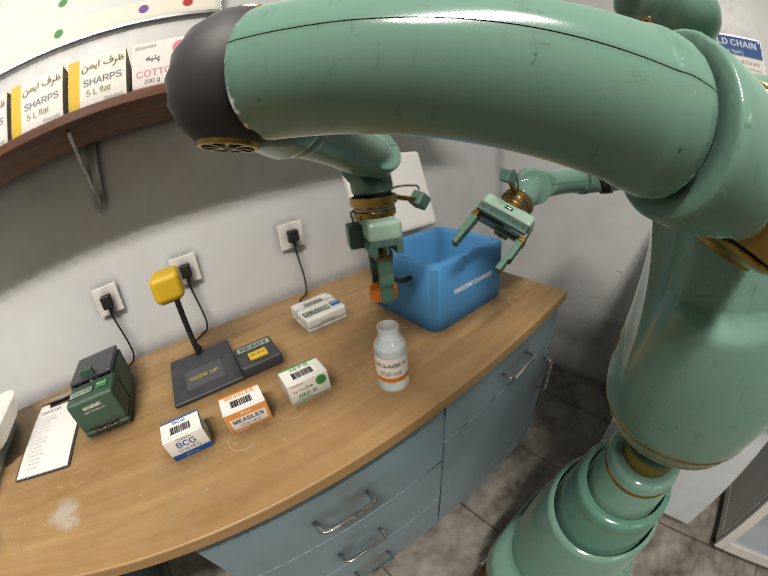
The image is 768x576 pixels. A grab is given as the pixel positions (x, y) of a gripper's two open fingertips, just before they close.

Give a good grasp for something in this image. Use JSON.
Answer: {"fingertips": [[366, 364], [415, 361]]}

